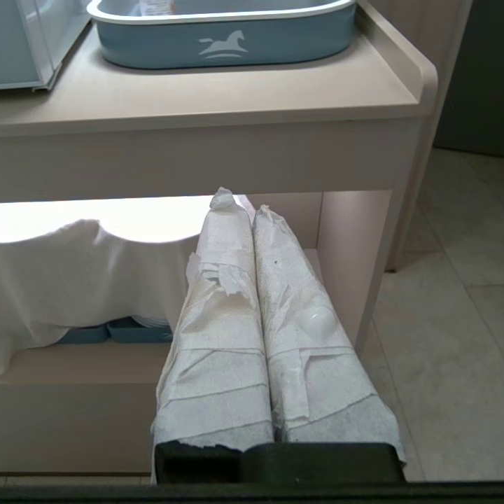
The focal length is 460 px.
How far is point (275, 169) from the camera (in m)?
0.505
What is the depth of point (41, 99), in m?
0.511
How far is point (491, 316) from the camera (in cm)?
135.4
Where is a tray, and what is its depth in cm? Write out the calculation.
Pixel: (222, 45)
Opposite edges: (99, 34), (353, 34)
Size in pixels = 353 - 99 = 254 px
Actual size ≈ 31.4 cm
Depth = focal length × actual size / size in pixels = 460 × 31.4 / 254 = 56.9 cm
